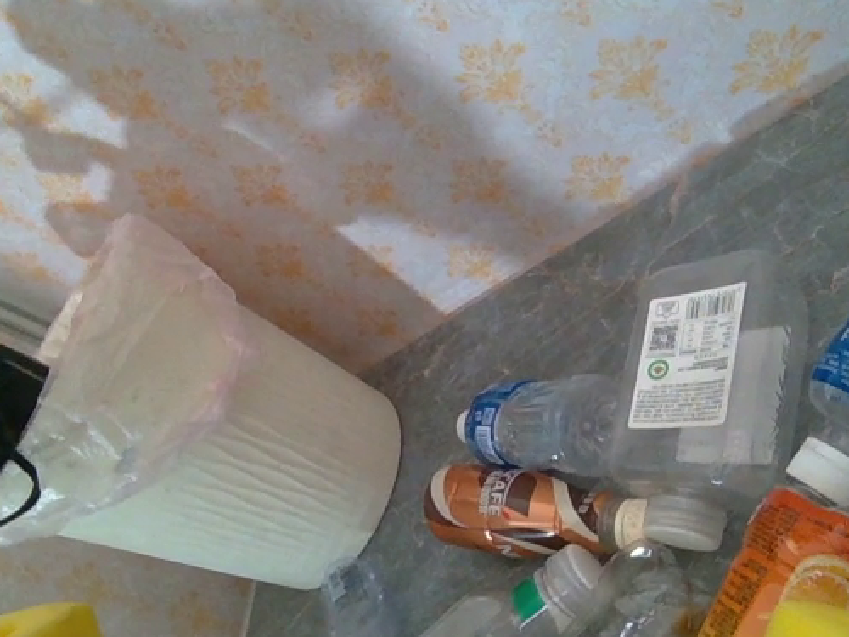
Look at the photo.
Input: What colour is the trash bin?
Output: Off-white
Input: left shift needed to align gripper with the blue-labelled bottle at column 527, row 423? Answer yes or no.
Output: No
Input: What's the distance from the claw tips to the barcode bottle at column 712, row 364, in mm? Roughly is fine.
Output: 305 millimetres
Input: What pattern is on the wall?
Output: The wall has a repeating pattern of leafy, flower-like motifs.
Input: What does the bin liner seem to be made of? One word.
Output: Plastic
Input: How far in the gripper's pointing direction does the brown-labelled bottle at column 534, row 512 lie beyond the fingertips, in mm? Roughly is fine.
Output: 268 millimetres
